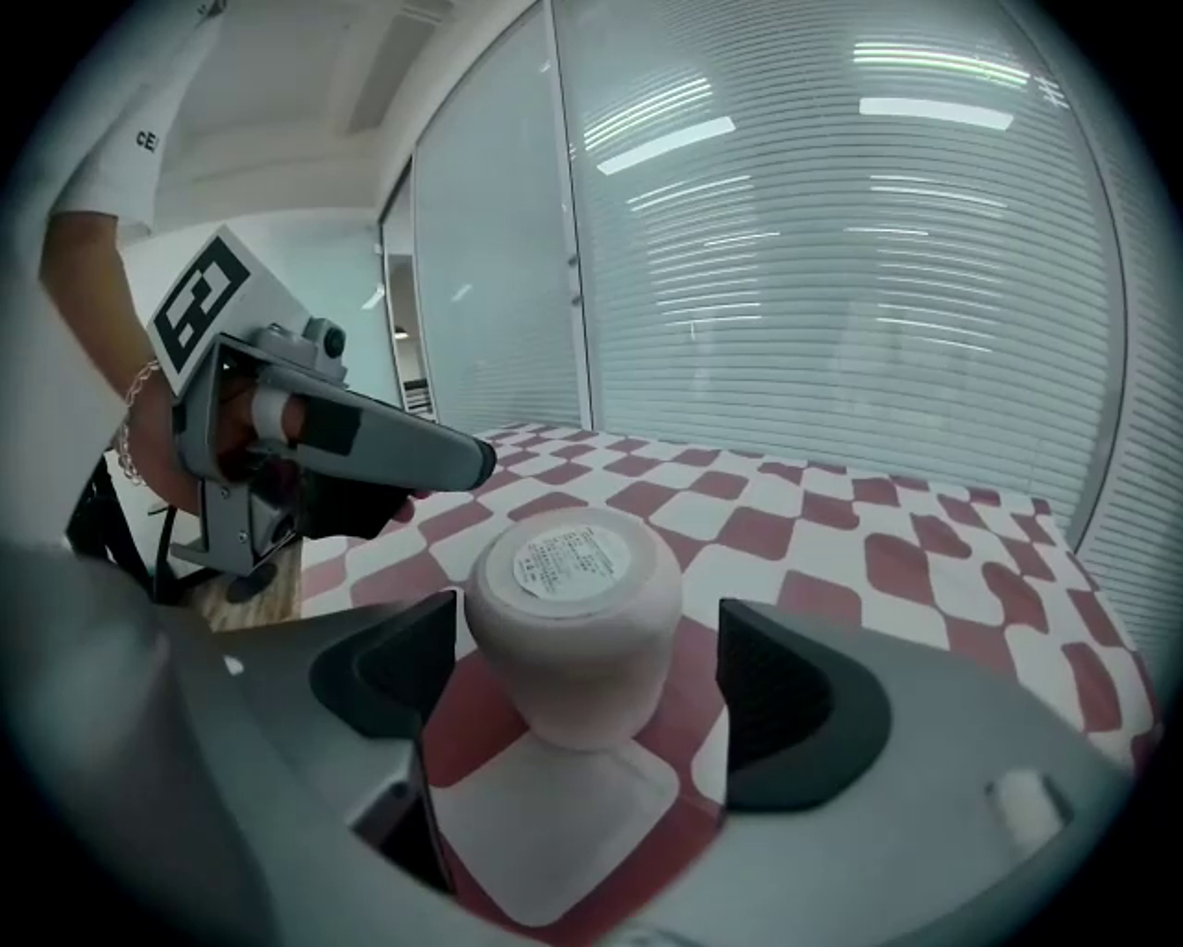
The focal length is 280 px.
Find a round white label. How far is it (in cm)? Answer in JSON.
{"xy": [568, 563], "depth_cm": 10.0}
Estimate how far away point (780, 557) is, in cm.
20.8
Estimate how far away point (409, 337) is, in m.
2.017
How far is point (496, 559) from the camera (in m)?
0.103
